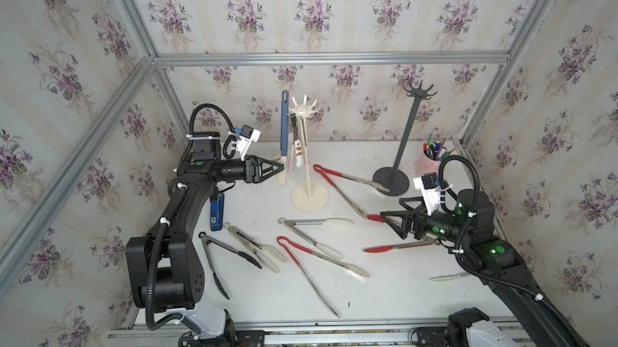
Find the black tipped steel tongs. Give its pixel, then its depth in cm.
(207, 238), 92.7 cm
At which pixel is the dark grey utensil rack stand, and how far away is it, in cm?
(391, 181), 108.5 cm
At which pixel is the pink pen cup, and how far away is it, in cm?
(432, 150), 104.6 cm
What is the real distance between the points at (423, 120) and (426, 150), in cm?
21.4
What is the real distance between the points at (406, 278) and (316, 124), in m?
0.69
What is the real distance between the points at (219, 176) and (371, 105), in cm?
71.3
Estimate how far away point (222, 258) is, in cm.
90.3
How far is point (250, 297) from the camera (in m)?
0.97
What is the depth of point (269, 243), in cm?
93.9
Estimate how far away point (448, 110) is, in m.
1.17
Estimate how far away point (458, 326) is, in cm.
66.7
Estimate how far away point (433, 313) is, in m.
0.80
